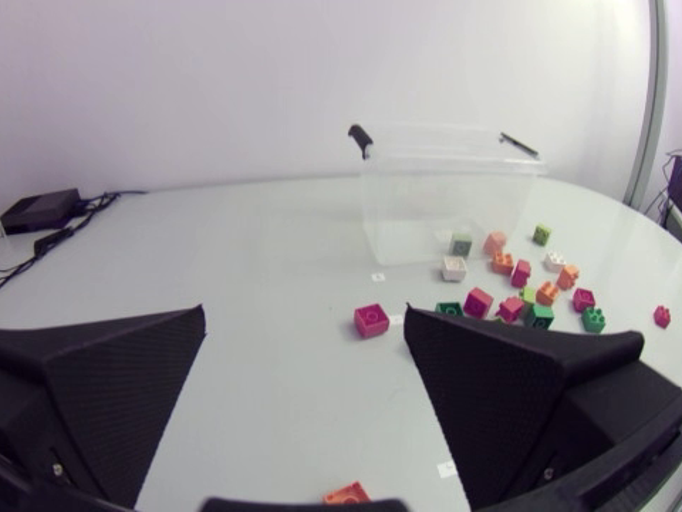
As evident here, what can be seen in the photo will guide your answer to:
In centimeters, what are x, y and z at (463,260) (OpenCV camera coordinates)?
(20.1, 1.0, 49.9)

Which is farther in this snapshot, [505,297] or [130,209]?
[130,209]

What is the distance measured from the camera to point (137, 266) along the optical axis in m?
0.46

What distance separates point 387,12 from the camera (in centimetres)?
56.2

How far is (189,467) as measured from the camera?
0.22m

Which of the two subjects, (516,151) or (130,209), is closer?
(516,151)

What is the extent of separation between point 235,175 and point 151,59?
35.1cm

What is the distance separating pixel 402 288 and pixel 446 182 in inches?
6.11

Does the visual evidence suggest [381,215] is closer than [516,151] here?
Yes

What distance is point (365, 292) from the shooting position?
0.44m

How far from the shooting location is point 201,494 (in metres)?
0.20

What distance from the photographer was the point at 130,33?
1.523 ft

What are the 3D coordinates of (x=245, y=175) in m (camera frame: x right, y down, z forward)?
(-0.228, -0.192, 0.729)

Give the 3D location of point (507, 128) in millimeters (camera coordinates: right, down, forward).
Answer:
(487, -347, 781)

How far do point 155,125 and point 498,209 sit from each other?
722mm

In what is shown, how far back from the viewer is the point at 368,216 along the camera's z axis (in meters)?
0.49

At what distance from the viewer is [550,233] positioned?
52.7 centimetres

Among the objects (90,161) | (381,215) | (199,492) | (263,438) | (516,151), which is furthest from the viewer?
(90,161)

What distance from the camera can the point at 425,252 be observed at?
0.47 meters

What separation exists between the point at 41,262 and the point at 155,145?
38.2 centimetres

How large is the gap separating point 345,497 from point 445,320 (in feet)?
0.71

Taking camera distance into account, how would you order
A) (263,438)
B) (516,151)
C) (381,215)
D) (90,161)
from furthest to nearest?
(90,161)
(516,151)
(381,215)
(263,438)

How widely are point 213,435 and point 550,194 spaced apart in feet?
3.03
